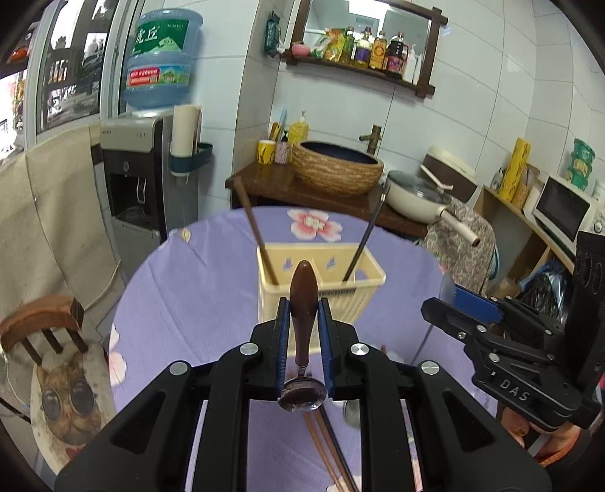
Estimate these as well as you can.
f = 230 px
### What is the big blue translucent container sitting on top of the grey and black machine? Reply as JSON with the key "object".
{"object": "water bottle"}

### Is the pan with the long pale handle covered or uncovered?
Covered with a lid

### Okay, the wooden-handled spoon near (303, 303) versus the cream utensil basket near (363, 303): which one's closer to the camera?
the wooden-handled spoon

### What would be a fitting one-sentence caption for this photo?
A black gripper holds a ladle upright over a table in a white-tiled room.

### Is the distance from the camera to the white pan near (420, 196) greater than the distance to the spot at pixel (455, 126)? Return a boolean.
false

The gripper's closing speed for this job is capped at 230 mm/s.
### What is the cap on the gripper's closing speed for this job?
230 mm/s

